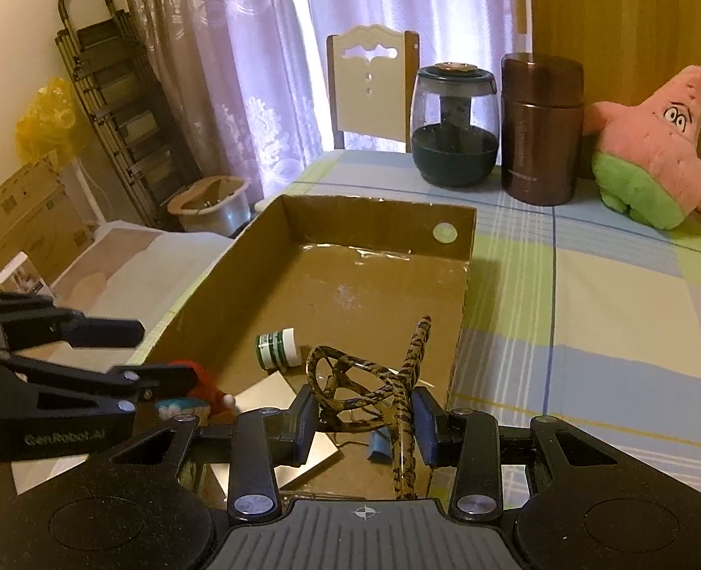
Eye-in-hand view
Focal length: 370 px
sensor-to-checked tablecloth near (595,308) distance: 12.2 inches
lens-to-point (299,314) distance: 13.9 inches
point (672,236) depth (from camera): 14.2 inches
point (553,115) camera distance: 14.8 inches
